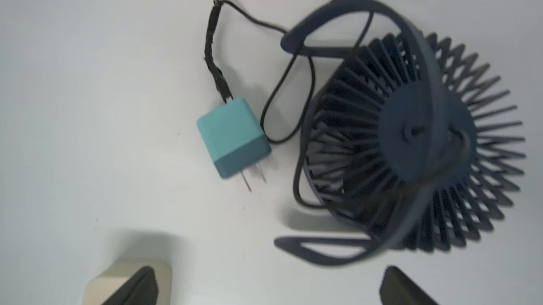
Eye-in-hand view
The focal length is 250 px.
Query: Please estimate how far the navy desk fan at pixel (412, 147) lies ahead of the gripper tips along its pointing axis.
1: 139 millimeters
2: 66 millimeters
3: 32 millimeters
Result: 2: 66 millimeters
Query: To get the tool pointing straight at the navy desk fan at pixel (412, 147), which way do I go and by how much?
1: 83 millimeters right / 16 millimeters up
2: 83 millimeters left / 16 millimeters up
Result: 1: 83 millimeters right / 16 millimeters up
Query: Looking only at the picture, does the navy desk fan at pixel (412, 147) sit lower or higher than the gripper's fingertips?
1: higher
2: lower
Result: 1: higher
